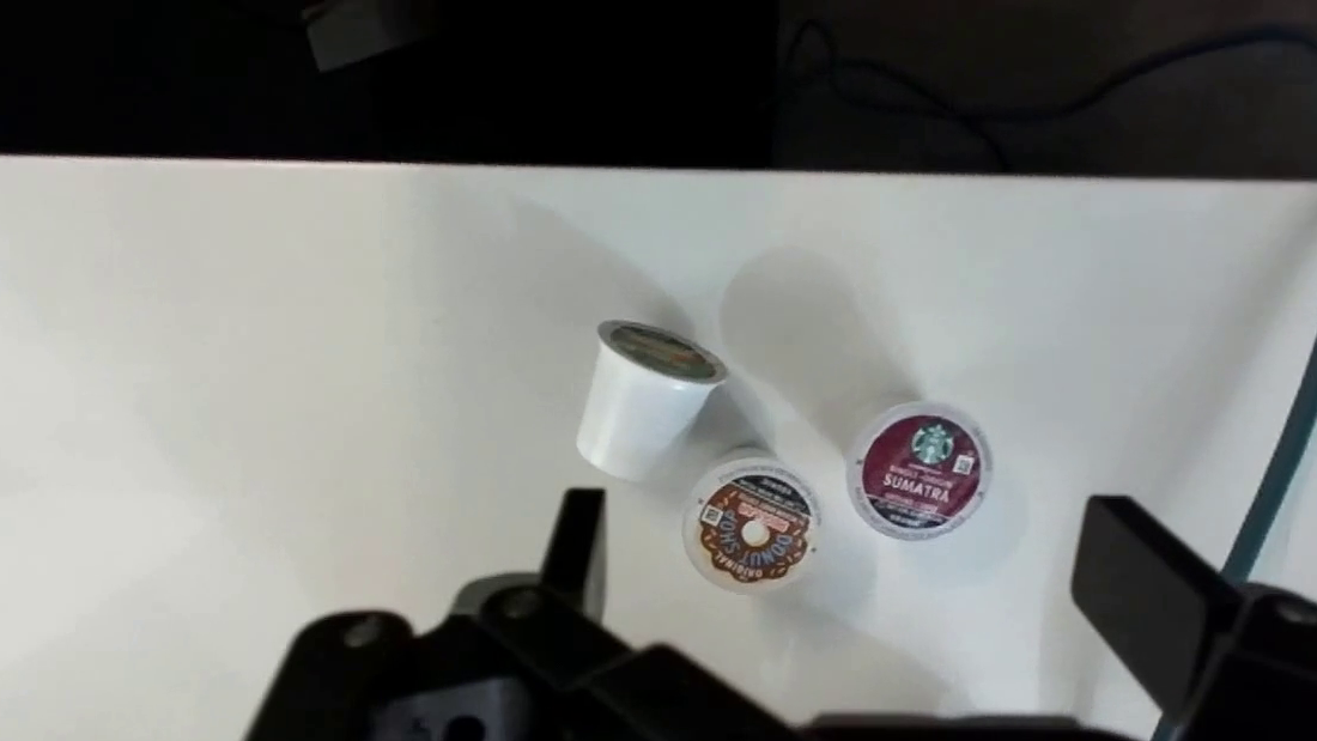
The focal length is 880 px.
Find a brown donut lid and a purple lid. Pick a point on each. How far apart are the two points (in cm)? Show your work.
Brown donut lid: at (753, 527), depth ≈ 31.7 cm
Purple lid: at (921, 472), depth ≈ 31.1 cm
Difference in the image plane ≈ 6.2 cm
Depth difference = 31.7 − 31.1 = 0.6 cm
Straight-line distance = √(difference in the image plane² + depth difference²) = √(6.2² + 0.6²) = 6.2 cm
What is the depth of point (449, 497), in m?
0.367
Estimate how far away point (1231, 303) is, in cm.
33.7
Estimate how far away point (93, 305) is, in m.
0.353
